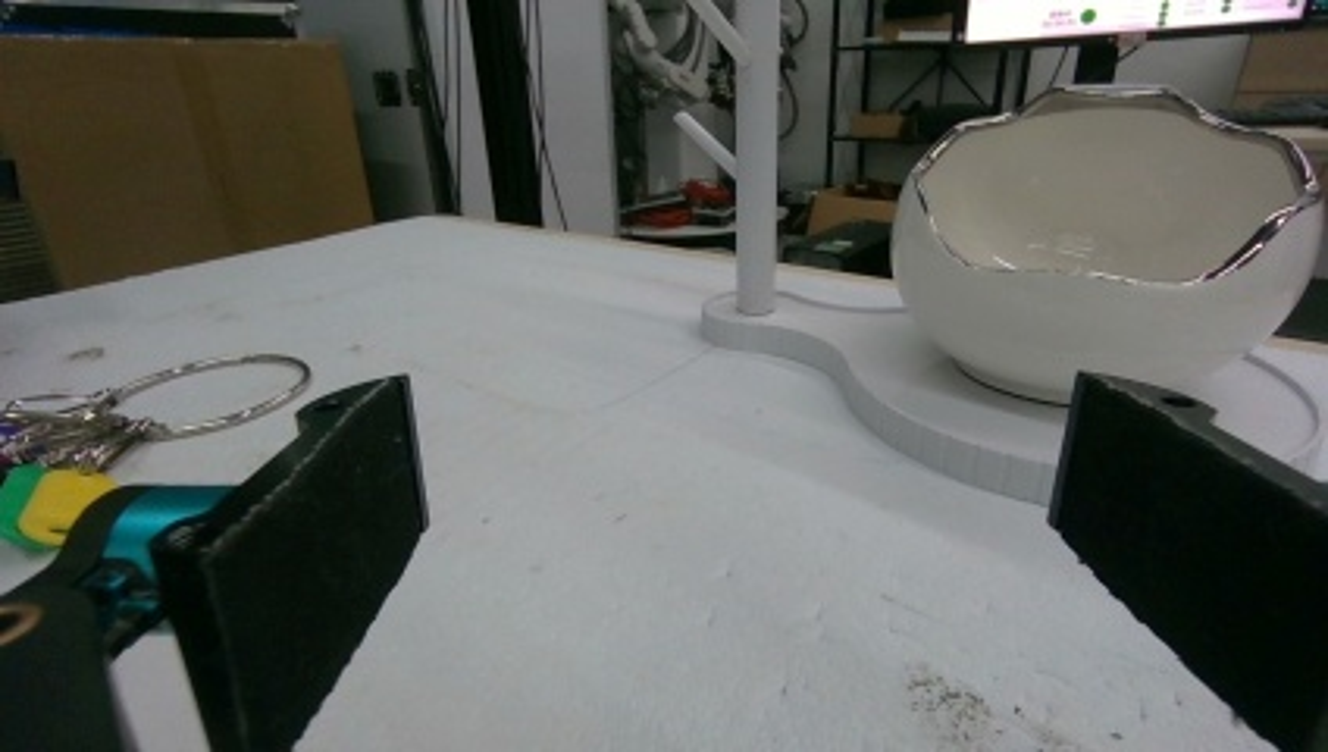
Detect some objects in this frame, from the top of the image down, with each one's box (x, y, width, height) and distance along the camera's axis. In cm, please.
white jewelry stand: [702, 0, 620, 504]; 27.8 cm
black metal shelf: [824, 0, 194, 185]; 285.6 cm
cardboard box: [0, 38, 373, 250]; 157.1 cm
white ceramic bowl: [893, 88, 429, 316]; 27.2 cm
cardboard box: [849, 113, 56, 25]; 301.1 cm
cardboard box: [808, 185, 88, 50]; 258.9 cm
bunch of keys: [0, 354, 310, 194]; 26.9 cm
silver metal ring: [94, 354, 219, 88]; 32.0 cm

